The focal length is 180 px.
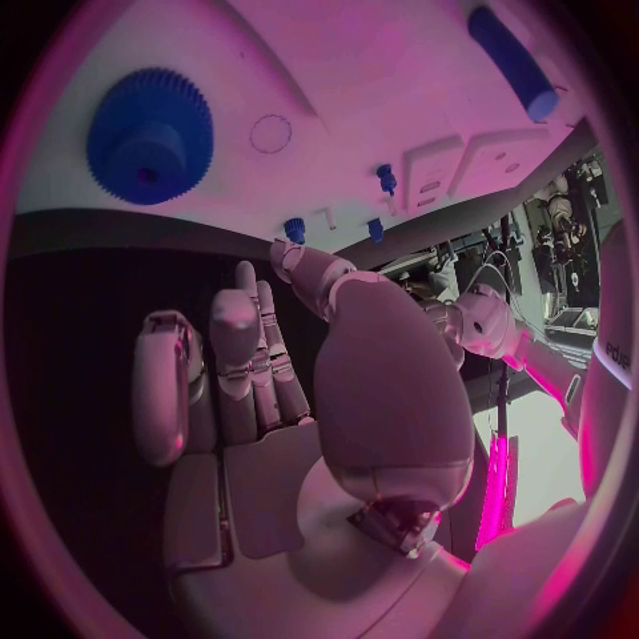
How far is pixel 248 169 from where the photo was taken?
0.307 feet

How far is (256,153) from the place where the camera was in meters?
0.084

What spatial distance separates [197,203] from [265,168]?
0.171 feet

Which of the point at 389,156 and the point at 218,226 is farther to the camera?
the point at 218,226

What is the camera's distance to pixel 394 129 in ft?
0.284

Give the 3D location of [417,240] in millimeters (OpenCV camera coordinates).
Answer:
(263, -164, 398)

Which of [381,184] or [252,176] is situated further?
[381,184]

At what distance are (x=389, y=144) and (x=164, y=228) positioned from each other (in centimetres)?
18.4

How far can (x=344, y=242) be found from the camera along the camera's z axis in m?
0.291

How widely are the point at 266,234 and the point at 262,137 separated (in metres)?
0.111

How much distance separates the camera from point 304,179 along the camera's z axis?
0.120 m

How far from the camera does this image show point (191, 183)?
6.9cm

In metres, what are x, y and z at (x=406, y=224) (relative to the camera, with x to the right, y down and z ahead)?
(0.162, -0.136, 0.275)

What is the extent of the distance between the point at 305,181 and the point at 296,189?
0.034 feet

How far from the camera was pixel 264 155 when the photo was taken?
88mm

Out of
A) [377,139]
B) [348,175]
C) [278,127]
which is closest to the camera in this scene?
[278,127]

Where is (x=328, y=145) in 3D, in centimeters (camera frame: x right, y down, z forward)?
(0.8, -9.0, 9.4)

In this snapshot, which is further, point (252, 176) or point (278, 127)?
point (252, 176)

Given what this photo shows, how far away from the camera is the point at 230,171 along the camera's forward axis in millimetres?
89

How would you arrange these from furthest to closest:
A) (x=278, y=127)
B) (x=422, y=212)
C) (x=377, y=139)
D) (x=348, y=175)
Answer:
(x=422, y=212), (x=348, y=175), (x=377, y=139), (x=278, y=127)

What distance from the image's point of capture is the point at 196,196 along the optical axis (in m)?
0.093

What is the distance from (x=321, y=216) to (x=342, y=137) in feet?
0.314
